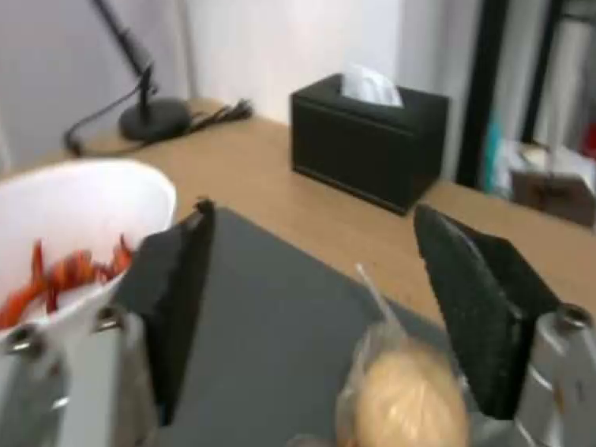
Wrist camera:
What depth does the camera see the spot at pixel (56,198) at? Depth: 15.9 inches.
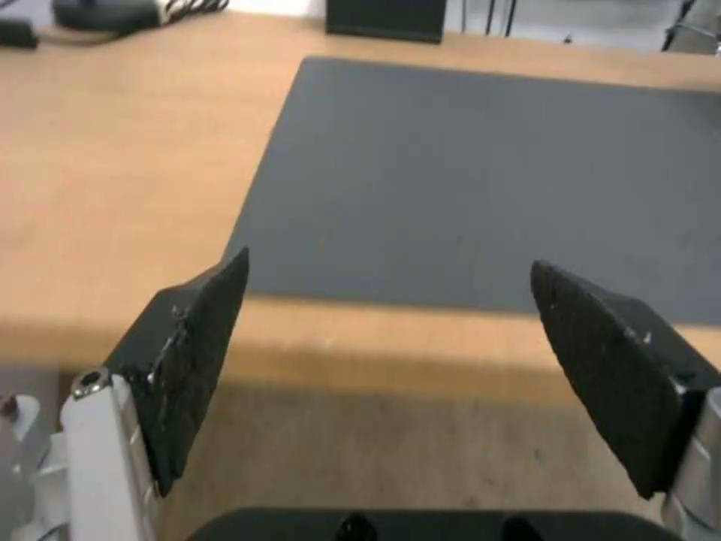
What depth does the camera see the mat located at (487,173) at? Depth: 12.4 inches.
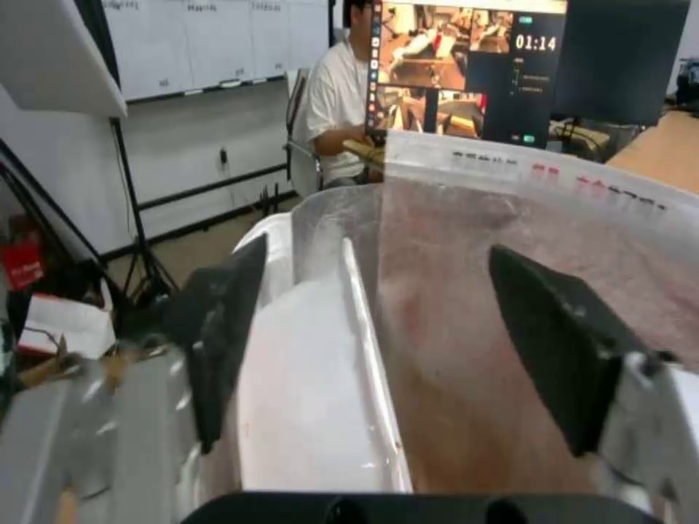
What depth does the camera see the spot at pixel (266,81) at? Depth: 106.7 inches.
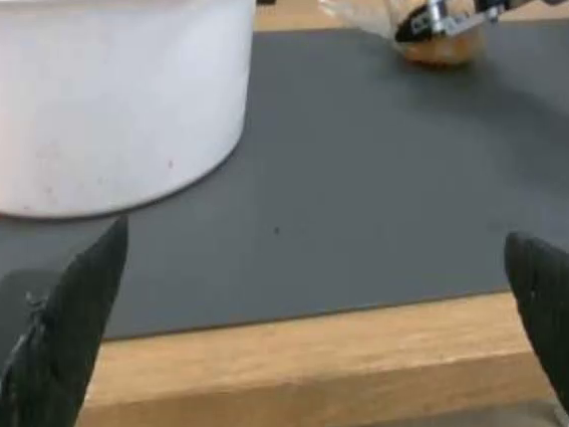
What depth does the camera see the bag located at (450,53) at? Depth: 17.3 inches.
